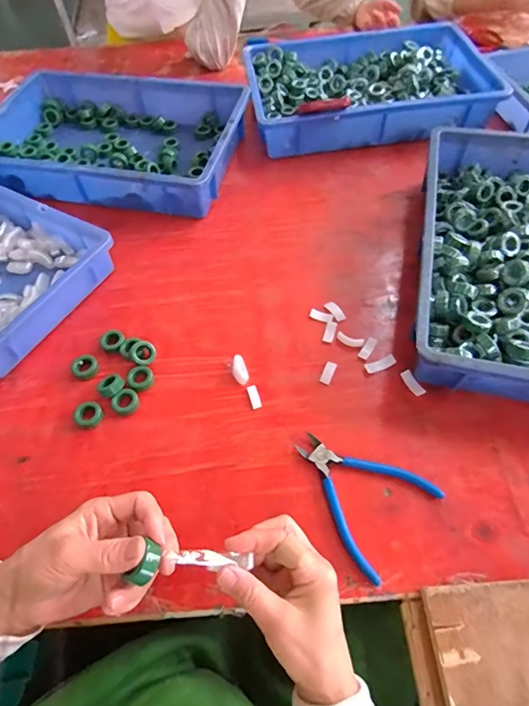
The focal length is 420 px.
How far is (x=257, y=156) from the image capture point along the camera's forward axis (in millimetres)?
759

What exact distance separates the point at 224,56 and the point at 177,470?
0.886 meters

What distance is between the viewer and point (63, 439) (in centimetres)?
48.4

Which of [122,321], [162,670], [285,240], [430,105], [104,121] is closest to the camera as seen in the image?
[162,670]

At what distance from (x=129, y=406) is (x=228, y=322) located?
164 millimetres

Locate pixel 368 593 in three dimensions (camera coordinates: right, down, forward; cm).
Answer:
(9.7, 22.4, 39.1)

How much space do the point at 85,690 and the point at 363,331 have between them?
0.481 meters

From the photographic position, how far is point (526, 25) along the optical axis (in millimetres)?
979

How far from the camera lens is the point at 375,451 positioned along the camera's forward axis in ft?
1.516

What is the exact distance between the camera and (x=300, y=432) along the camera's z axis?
18.67 inches

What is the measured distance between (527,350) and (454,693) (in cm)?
33.1

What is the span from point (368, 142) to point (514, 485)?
600mm

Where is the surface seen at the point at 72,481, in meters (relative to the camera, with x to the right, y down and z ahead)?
(-0.209, 0.140, 0.456)

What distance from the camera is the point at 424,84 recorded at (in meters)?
0.793

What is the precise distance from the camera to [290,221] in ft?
2.126

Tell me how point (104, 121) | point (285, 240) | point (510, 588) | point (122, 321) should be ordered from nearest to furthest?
point (510, 588) → point (122, 321) → point (285, 240) → point (104, 121)

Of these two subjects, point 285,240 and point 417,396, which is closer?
point 417,396

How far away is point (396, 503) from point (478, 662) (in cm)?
13.7

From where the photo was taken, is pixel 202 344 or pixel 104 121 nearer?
pixel 202 344

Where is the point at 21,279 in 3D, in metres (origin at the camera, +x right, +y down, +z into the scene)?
(-0.352, -0.106, 0.609)

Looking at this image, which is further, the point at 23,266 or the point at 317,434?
the point at 23,266

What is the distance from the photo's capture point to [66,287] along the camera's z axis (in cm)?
54.3

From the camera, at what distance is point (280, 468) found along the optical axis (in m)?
0.456
